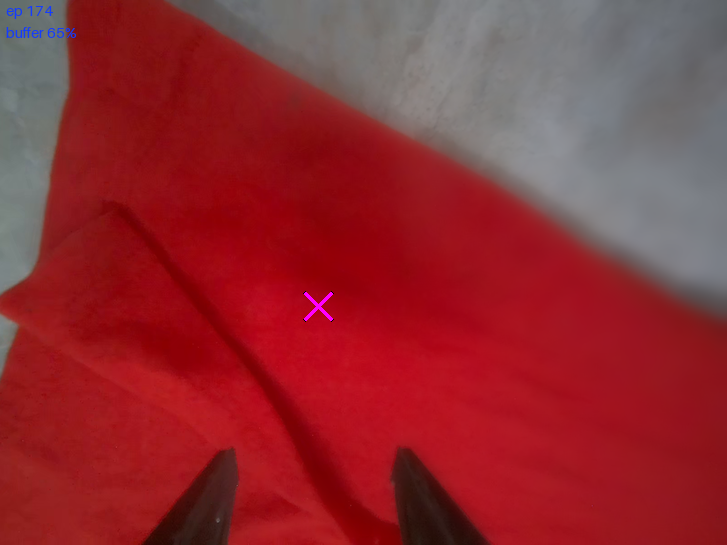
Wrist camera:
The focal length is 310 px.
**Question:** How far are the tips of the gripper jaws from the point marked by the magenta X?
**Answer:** 52 mm

